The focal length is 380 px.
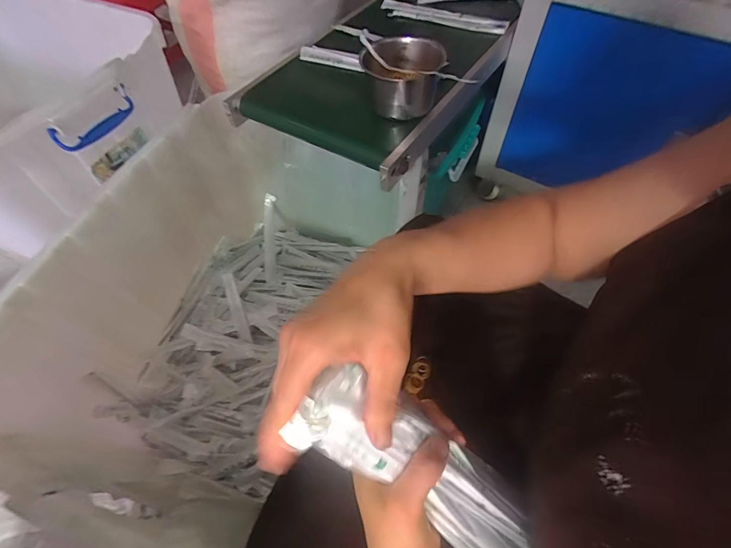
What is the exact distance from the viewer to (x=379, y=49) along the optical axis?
626 millimetres

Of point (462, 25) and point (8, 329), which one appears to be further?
point (462, 25)

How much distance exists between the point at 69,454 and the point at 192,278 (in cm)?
41.7

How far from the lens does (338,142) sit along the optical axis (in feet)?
2.000

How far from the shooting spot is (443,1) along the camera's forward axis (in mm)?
850

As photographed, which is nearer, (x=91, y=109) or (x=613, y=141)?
(x=91, y=109)

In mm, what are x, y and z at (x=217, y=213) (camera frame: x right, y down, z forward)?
(-343, -140, 867)

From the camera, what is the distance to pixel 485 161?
1026mm

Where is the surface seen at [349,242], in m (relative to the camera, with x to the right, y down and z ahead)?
(-0.044, -0.085, 1.025)

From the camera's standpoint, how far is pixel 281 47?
1002 mm

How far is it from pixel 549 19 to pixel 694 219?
2.279ft

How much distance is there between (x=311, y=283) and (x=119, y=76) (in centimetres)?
58.3

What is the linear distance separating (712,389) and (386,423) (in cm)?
15.8

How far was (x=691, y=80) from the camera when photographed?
675 mm

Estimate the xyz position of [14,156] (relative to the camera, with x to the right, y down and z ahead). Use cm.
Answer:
(-60.9, -20.4, 65.1)

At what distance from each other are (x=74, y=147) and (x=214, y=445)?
0.622 m

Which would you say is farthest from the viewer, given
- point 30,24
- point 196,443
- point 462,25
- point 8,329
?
point 30,24

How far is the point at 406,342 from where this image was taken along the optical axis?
216 millimetres

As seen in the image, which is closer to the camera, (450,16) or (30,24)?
(450,16)

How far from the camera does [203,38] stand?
37.76 inches

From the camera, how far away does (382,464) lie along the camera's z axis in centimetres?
23.3

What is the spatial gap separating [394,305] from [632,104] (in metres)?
0.835

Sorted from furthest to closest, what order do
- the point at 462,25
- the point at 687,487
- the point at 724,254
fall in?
the point at 462,25
the point at 724,254
the point at 687,487
